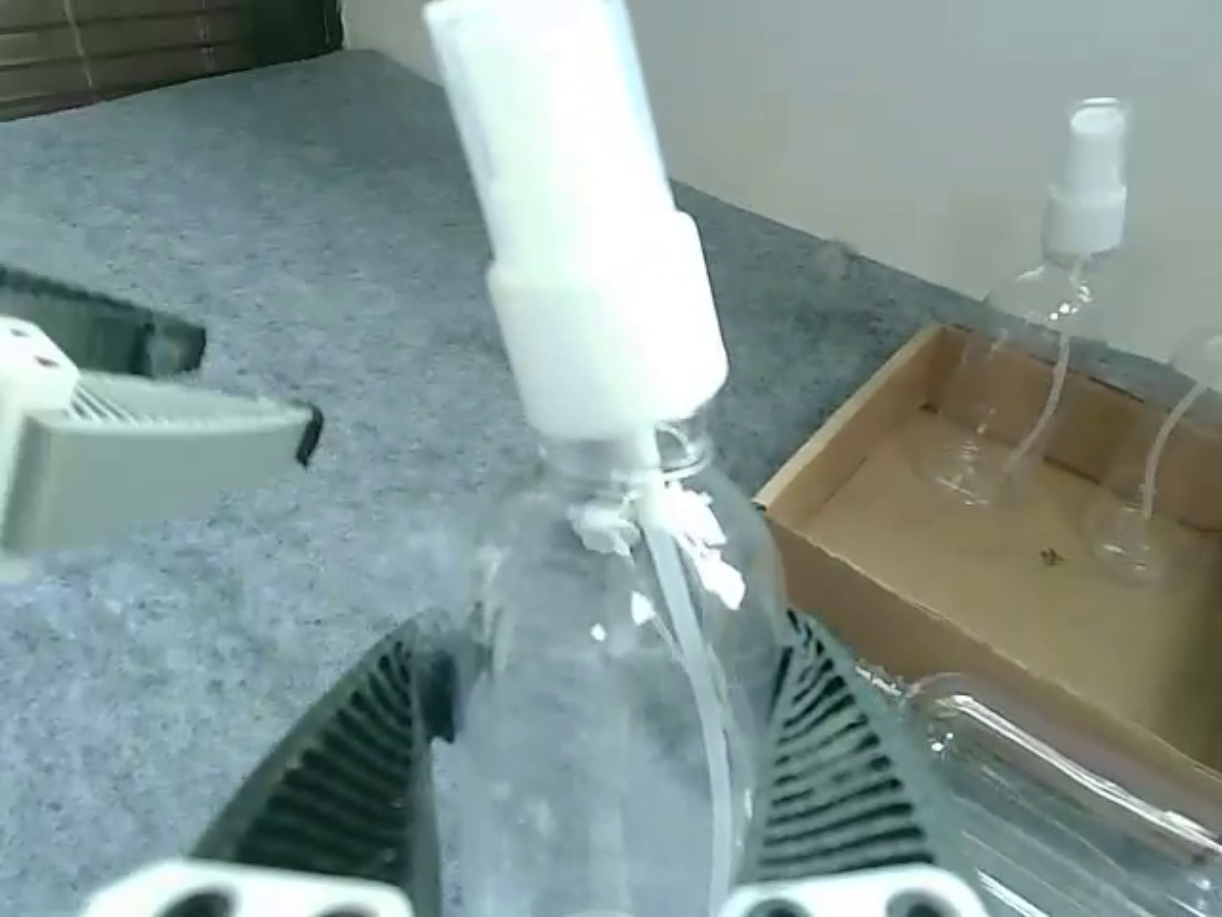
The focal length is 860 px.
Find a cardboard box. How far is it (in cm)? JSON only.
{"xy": [930, 583], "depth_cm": 30.2}
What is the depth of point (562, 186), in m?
0.09
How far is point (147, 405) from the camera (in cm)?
14.7
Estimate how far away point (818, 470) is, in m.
0.30
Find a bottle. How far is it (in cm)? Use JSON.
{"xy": [995, 428], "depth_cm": 34.6}
